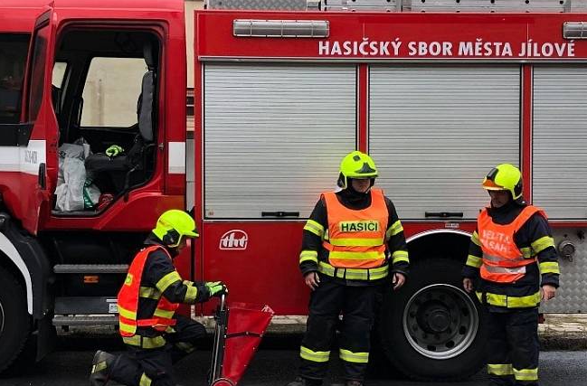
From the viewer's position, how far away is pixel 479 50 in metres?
6.21

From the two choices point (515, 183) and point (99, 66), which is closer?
point (515, 183)

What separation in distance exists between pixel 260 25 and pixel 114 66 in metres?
1.58

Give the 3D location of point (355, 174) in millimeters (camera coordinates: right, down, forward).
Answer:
(414, -122, 5703)

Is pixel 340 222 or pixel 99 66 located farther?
pixel 99 66

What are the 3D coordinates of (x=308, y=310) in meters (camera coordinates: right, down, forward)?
(0.11, 0.86, 6.16)

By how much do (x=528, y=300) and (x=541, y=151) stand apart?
3.78 ft

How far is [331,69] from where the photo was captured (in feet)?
20.2

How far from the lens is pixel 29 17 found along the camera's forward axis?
6.15m

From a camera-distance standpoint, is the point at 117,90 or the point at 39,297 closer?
the point at 39,297

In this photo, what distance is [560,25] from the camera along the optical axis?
6.24 metres

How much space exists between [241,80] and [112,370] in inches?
87.3

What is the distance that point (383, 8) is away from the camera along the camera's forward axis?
6.34 metres

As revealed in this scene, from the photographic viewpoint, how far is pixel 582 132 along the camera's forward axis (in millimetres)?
6252

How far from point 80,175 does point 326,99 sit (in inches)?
76.5

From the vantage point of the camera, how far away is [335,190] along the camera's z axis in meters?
6.19

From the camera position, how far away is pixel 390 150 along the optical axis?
6.19m

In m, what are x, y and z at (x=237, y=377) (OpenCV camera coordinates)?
(-0.38, 1.25, 5.73)

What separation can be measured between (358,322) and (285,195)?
41.2 inches

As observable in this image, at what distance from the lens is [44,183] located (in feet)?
19.3

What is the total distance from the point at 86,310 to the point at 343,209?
1997 mm
